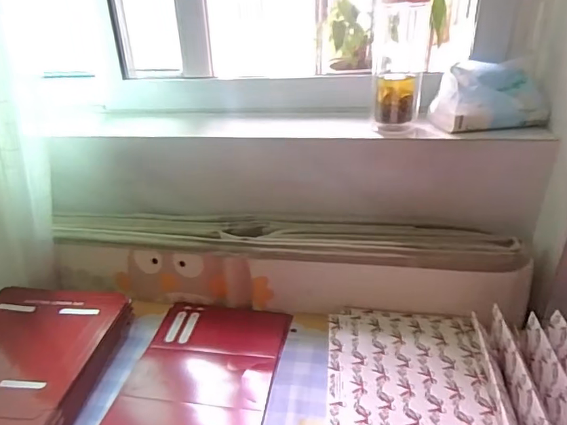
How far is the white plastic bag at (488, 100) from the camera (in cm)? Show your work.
Edge pixels: (427, 114), (548, 105)
Real size: about 16.4 cm
Size in pixels = sqrt((548 - 427)^2 + (114 - 105)^2) = 121 px
Focal length: about 480 px
Distance from the camera = focal length * real size / size in pixels = 480 * 16.4 / 121 = 65.1 cm
